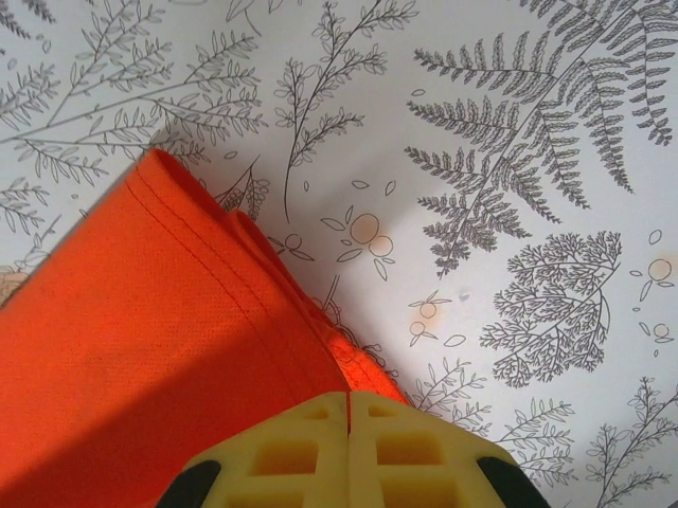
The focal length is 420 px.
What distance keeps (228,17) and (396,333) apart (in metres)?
0.15

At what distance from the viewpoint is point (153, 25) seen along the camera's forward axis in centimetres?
16.6

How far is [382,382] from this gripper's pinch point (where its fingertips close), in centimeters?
8.4

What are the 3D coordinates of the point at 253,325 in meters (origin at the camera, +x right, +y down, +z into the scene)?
(-0.034, 0.028, 0.160)

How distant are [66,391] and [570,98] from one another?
0.24 meters

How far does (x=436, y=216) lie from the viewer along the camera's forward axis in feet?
0.55

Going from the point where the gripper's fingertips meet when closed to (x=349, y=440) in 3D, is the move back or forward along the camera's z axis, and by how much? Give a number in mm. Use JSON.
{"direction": "back", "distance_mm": 24}

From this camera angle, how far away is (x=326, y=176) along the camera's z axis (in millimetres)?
169

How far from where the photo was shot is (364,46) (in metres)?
0.16

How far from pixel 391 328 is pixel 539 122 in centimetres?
10.2

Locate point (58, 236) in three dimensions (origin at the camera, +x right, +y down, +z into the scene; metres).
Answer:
(-0.123, -0.007, 0.178)

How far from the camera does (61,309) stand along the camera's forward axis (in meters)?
0.17

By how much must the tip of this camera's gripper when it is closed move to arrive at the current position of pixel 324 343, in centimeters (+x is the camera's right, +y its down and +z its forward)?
(-0.8, 0.1, 7.4)

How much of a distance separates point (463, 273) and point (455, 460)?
0.380 ft

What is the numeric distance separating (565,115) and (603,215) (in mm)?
43

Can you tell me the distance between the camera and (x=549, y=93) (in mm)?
161

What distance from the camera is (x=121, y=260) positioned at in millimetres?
160

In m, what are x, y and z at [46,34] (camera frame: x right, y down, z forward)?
(-0.122, -0.090, 0.168)

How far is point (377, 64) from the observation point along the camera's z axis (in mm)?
163

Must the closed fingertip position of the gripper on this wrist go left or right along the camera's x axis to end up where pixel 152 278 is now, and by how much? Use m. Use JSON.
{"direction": "left", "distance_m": 0.075}

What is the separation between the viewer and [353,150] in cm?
16.8

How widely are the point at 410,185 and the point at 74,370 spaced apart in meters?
0.16
